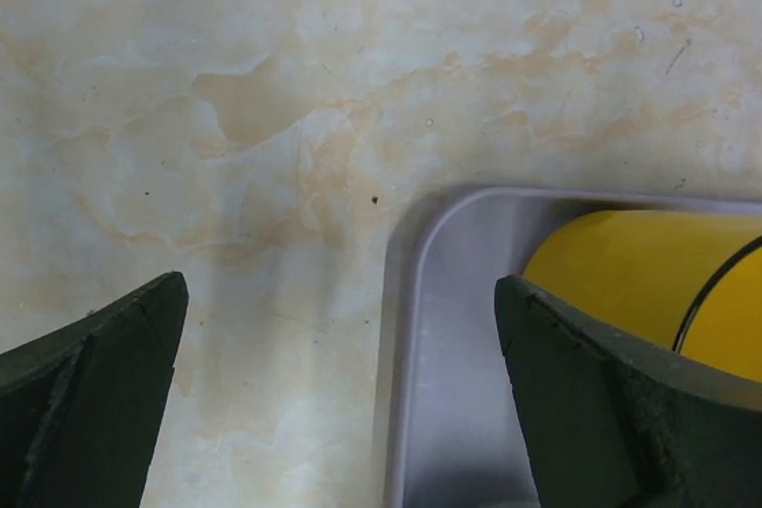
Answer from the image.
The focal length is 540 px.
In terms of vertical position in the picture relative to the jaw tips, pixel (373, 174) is further up.
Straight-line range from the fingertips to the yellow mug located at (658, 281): 89 millimetres.
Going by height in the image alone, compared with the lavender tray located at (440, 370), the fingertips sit higher.
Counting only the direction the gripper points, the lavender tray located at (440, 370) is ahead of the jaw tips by 11 millimetres.
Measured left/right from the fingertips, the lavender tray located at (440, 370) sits 40 millimetres right.
